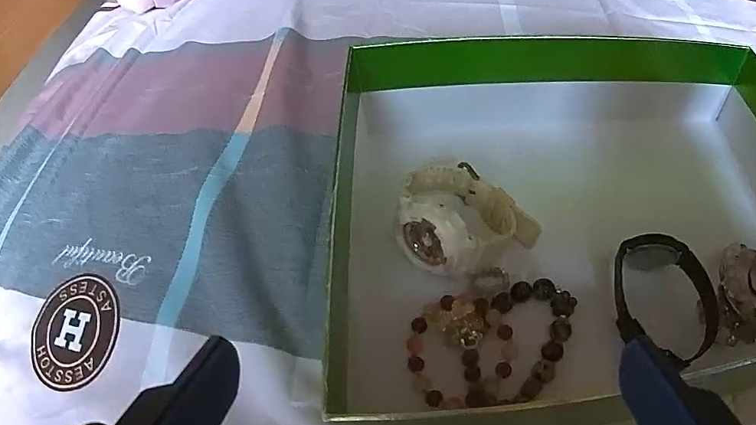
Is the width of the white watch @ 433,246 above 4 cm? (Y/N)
Y
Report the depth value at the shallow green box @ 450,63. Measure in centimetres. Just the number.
27.3
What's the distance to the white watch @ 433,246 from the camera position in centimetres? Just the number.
23.9
